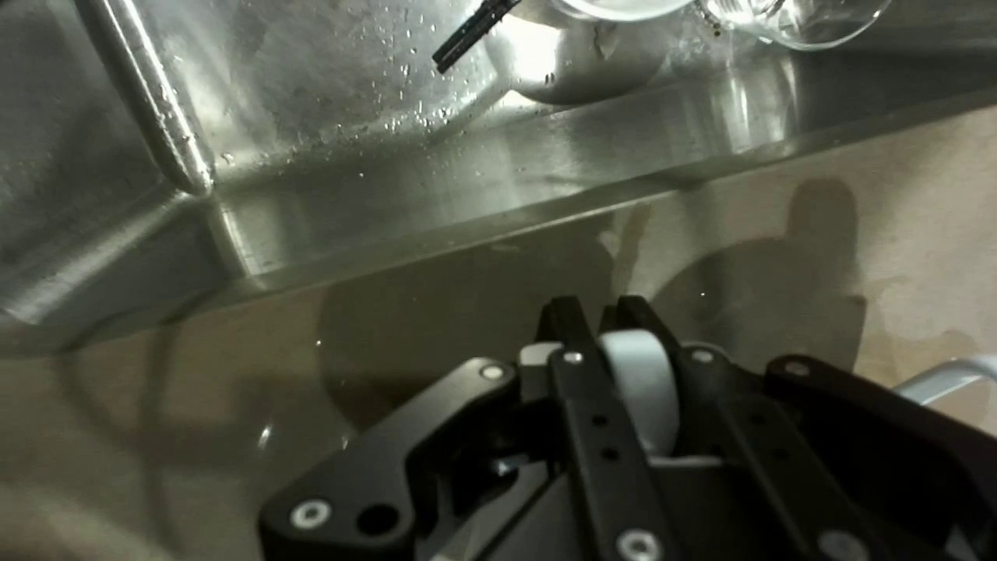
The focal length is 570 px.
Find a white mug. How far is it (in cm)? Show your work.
Position in the image: (642, 389)
Opposite edges: (625, 330), (673, 449)
Size in the image = √((673 - 625)² + (449 - 330)²) = 128 px
True size ≈ 2.9 cm
Distance from the camera = focal length · true size / size in the image = 570 · 2.9 / 128 = 12.9 cm
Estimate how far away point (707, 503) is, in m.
0.086
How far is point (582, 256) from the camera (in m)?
0.174
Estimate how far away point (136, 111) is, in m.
0.299
